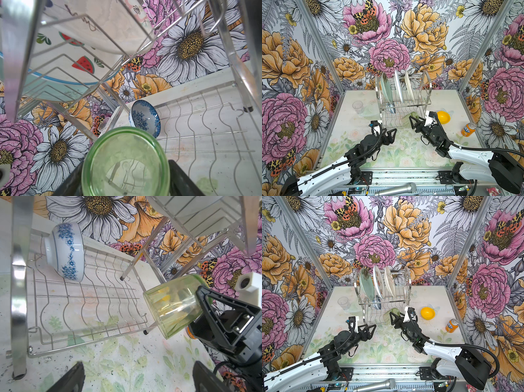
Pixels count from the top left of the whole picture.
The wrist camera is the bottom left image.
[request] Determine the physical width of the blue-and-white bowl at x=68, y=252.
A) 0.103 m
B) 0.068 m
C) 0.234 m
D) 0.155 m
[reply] B
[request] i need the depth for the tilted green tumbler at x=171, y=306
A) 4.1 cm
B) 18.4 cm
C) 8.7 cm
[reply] B
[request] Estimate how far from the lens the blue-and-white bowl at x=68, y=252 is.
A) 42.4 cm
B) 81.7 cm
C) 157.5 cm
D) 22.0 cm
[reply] D
